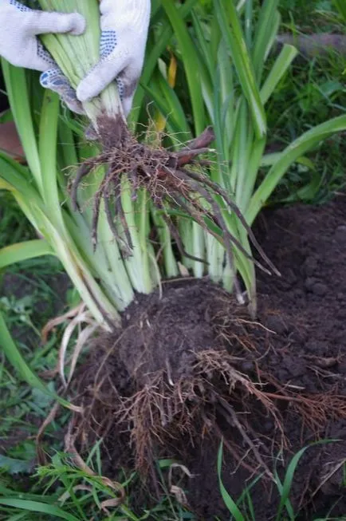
| d(the point at (235, 437), the tangled root located at (161, 189)) | 0.36 m |
| the tangled root located at (161, 189) depth from viewpoint | 1.28 m |
| the point at (159, 4) depth | 1.41 m |
| range to the point at (194, 61) | 1.43 m |
| the point at (235, 437) observed depth | 1.40 m |
